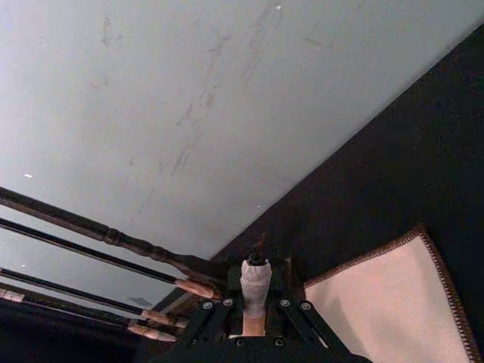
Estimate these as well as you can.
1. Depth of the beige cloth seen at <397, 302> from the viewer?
21.8cm.
